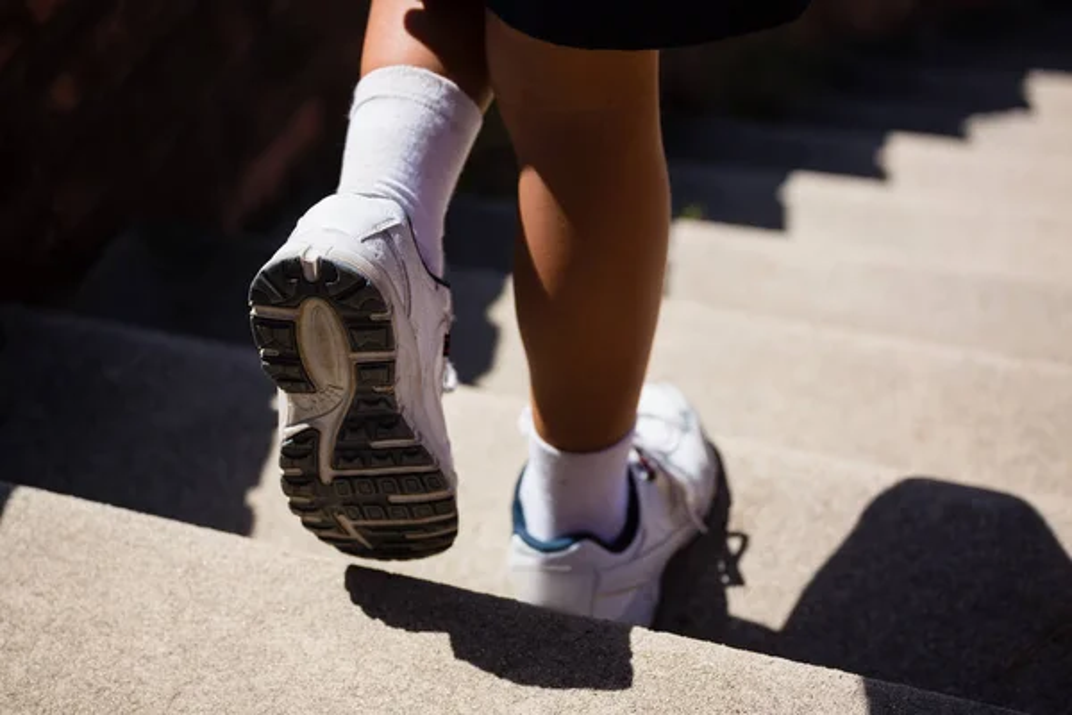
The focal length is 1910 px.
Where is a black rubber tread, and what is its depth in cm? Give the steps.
Position in the image: (354, 429)
Endpoints: (293, 258), (401, 558)
Size in the image = sqrt((401 - 293)**2 + (558 - 258)**2) = 319 px
Actual size ~ 18.4 cm
Depth = focal length * actual size / size in the image = 1910 * 18.4 / 319 = 110.2 cm
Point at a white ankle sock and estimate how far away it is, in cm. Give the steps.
Position in the image: (410, 147)
Endpoints: (401, 67), (433, 272)
Size in the image = sqrt((433 - 401)**2 + (272 - 67)**2) = 207 px
Actual size ~ 12.4 cm
Depth = focal length * actual size / size in the image = 1910 * 12.4 / 207 = 114.4 cm
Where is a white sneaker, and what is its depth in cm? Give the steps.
Position in the image: (361, 378)
Endpoints: (333, 195), (386, 556)
Size in the image = sqrt((386 - 333)**2 + (556 - 195)**2) = 365 px
Actual size ~ 20.8 cm
Depth = focal length * actual size / size in the image = 1910 * 20.8 / 365 = 108.8 cm
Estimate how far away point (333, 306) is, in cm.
104.2
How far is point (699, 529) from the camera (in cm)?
135.6
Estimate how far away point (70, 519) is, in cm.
117.2
